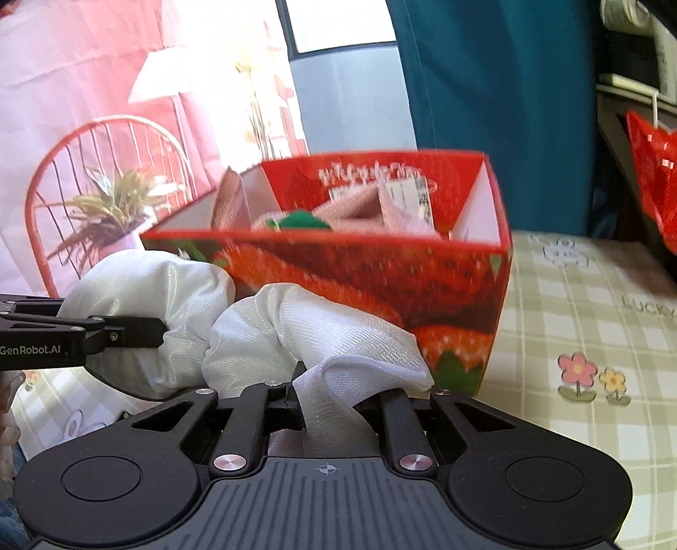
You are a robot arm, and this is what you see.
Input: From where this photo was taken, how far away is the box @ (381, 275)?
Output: 17.7 cm
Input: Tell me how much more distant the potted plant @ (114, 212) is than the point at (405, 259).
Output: 35.0 cm
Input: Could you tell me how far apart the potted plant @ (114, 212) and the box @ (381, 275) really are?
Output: 57.9 cm
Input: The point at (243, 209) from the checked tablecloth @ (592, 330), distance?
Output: 40.0 cm
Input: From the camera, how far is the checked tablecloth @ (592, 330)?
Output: 22.3 cm
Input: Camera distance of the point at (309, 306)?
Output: 13.3 cm
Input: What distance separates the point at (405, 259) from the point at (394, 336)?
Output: 6.6 cm
